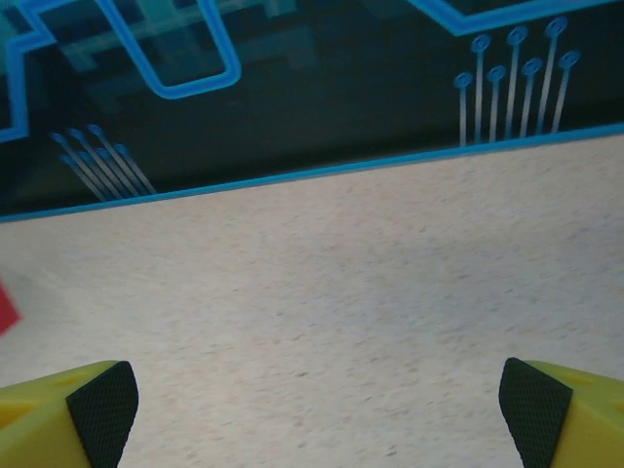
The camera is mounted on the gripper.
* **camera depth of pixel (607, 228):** 37.0 cm
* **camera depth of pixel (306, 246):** 46.6 cm
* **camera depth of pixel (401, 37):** 42.2 cm
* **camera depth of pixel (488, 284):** 36.6 cm
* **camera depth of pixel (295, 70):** 46.5 cm
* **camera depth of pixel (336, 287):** 41.4 cm
